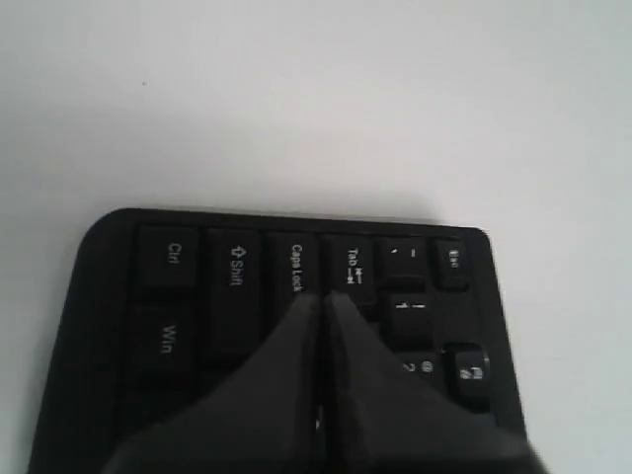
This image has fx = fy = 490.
Query: How far are the gripper fingertips from the keyboard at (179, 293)?
Result: 1.8 in.
